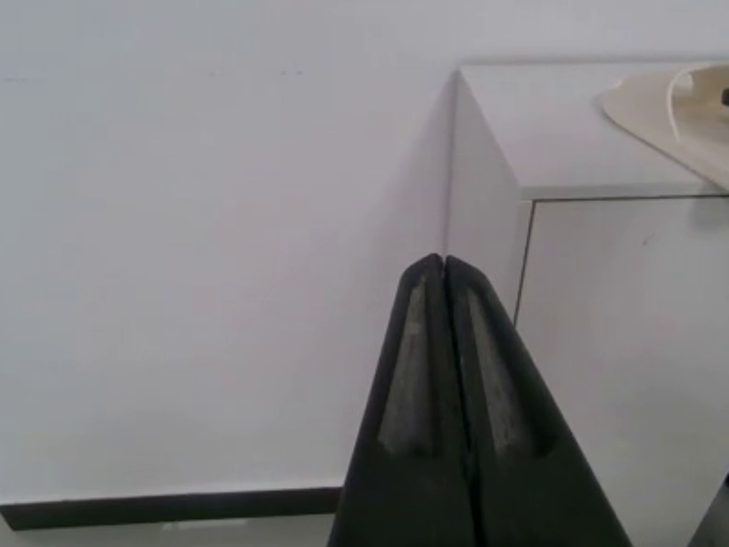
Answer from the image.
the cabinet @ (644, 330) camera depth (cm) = 46.7
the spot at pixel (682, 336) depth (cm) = 47.1
